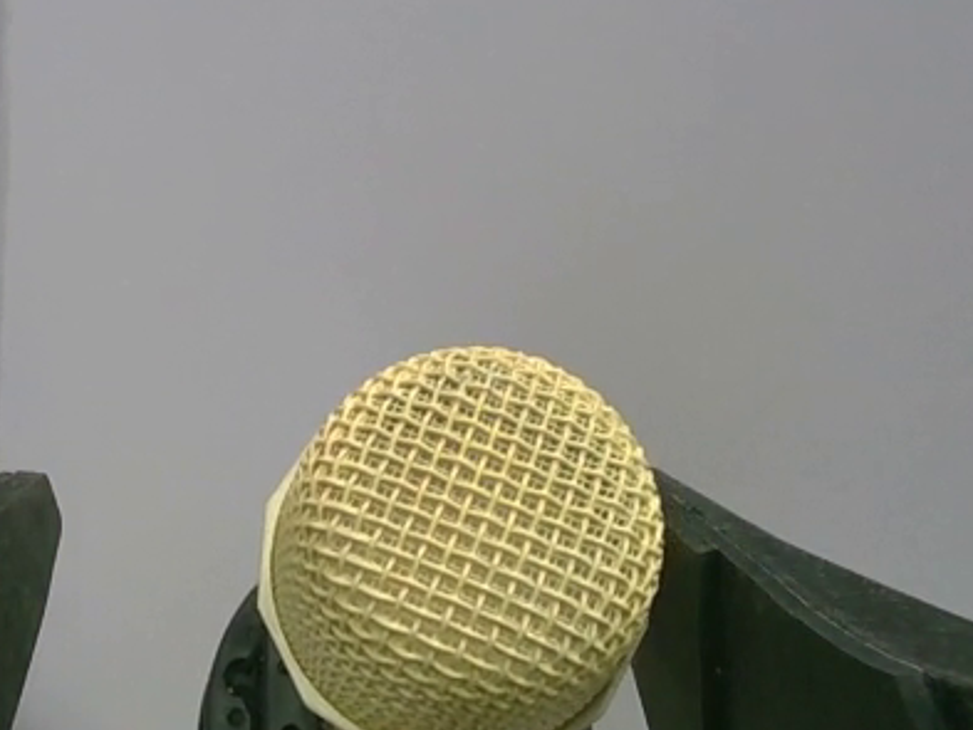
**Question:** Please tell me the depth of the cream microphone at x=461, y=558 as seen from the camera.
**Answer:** About 10.2cm

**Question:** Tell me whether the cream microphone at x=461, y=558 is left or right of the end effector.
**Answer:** Right

